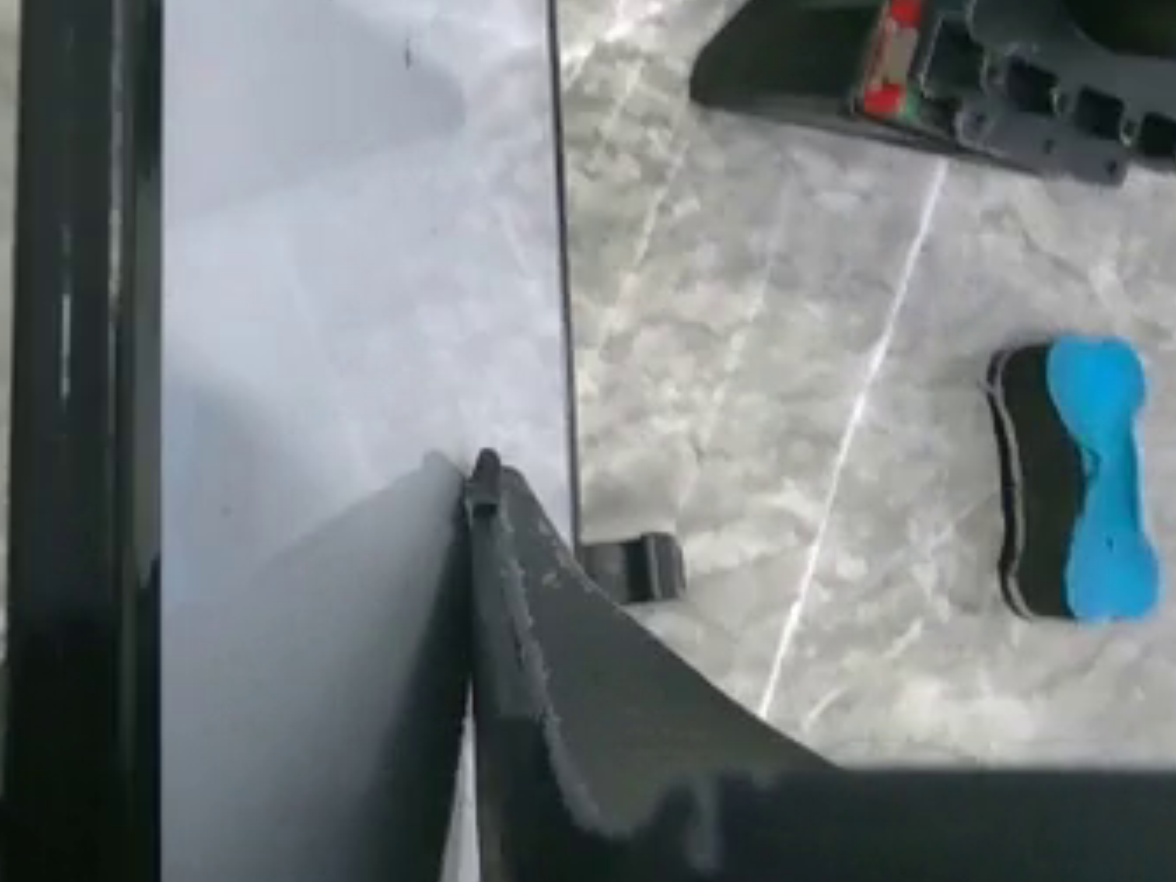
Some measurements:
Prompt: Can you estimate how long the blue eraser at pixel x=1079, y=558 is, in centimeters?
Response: I'd guess 7.1 centimeters.

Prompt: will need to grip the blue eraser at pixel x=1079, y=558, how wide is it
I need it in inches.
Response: It's about 1.3 inches across.

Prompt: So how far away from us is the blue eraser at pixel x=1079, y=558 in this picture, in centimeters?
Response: 33.9 centimeters.

